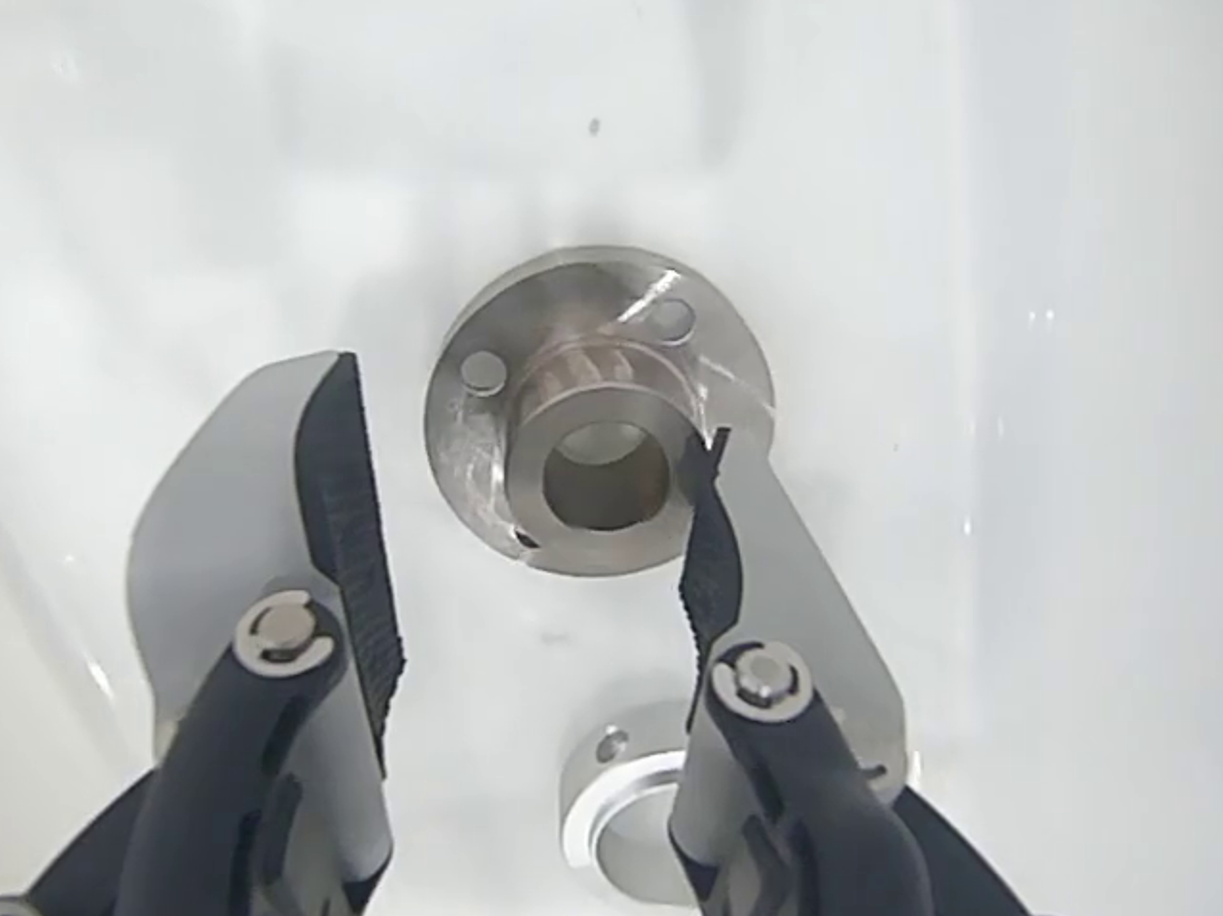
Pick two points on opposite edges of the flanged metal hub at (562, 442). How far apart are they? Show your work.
Real size: about 5.3 cm
Opposite edges: (484, 538), (699, 275)
Size in the image = sqrt((699 - 484)^2 + (538 - 275)^2) = 340 px
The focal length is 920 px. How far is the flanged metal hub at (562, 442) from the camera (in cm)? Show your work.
Depth = focal length * real size / size in the image = 920 * 5.3 / 340 = 14.3 cm
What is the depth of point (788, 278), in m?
0.144
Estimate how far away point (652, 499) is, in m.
0.139
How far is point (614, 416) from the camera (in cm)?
13.2
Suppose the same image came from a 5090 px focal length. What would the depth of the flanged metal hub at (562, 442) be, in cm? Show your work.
Depth = focal length * real size / size in the image = 5090 * 5.3 / 340 = 79.3 cm
